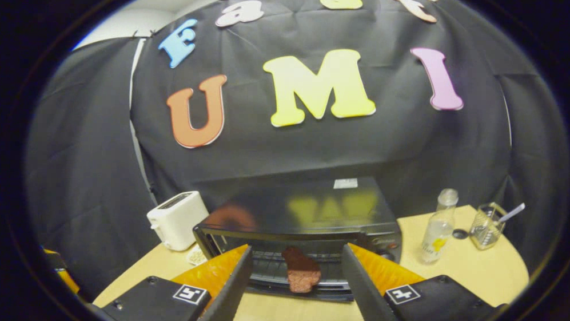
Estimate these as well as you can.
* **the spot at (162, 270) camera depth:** 374 mm.
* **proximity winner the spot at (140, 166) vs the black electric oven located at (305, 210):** The black electric oven located at (305, 210).
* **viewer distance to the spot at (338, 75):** 555 mm.
